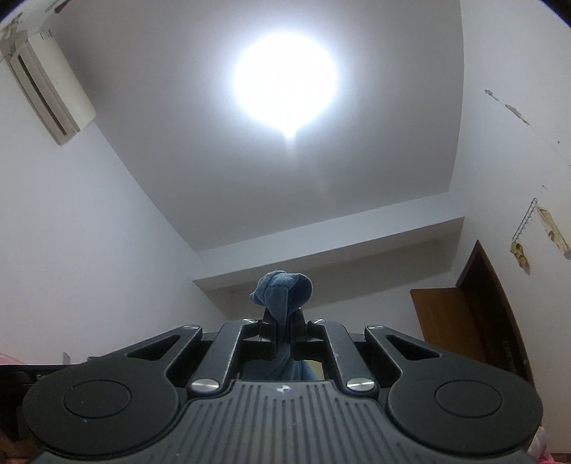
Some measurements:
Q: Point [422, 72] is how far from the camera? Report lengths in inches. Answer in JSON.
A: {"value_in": 53.5}
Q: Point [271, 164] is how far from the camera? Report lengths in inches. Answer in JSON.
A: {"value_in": 76.1}
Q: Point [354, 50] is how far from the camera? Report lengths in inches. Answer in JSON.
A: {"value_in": 50.5}
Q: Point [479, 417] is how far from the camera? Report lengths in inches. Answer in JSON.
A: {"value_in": 1.6}
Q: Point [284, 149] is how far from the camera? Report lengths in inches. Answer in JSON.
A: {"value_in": 72.6}
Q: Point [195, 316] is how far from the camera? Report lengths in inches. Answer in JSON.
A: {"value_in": 92.2}
